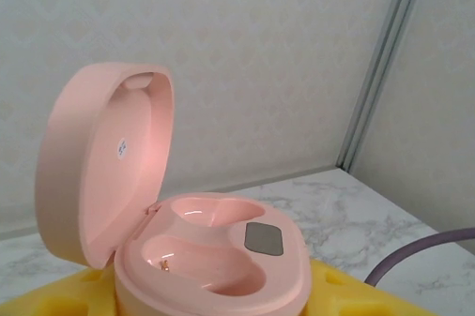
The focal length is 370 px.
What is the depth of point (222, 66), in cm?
63.1
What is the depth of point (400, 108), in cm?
83.6
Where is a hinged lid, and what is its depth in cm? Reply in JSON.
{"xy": [103, 154], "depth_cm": 8.8}
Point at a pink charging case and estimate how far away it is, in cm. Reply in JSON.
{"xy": [214, 269], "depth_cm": 7.7}
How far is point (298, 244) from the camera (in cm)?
8.3
